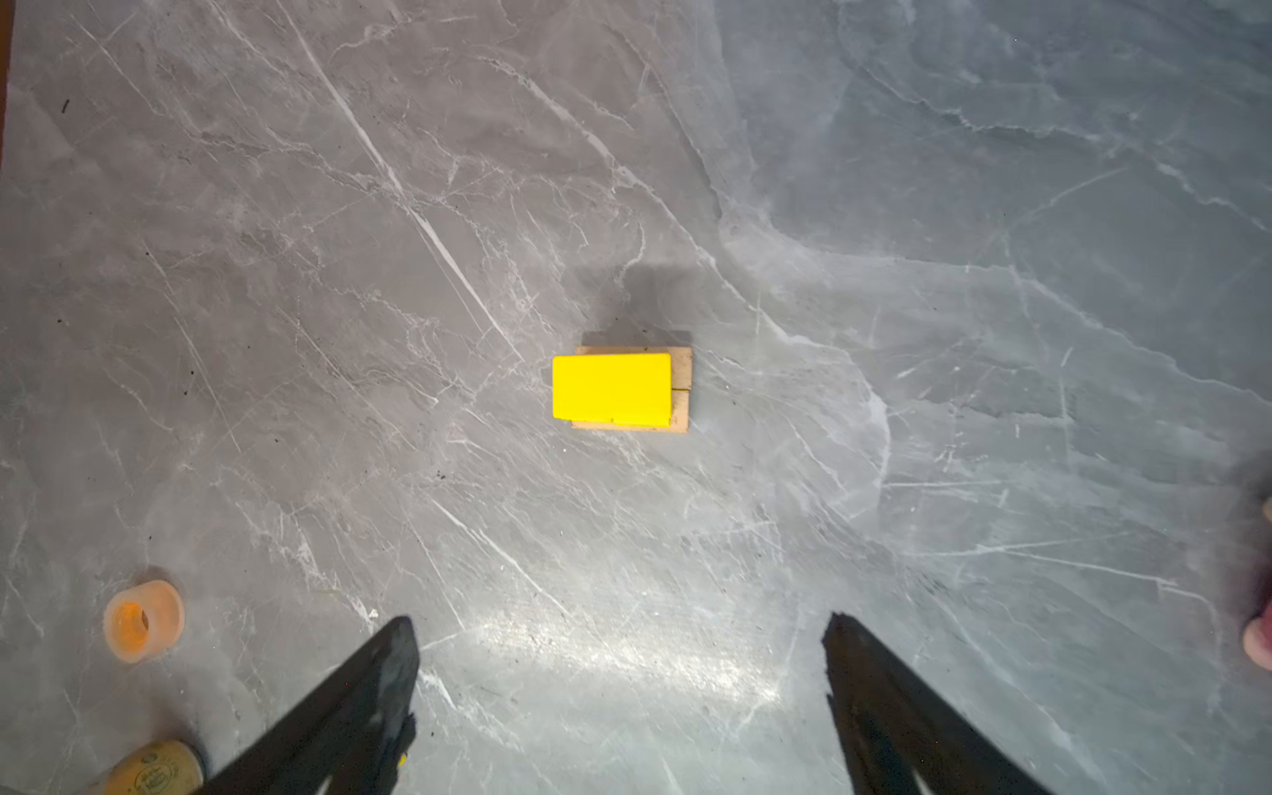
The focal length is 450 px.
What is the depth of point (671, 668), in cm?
29.0
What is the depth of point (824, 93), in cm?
28.0
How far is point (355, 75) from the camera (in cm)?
33.4
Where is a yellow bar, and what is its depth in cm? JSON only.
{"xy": [607, 387], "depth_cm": 22.3}
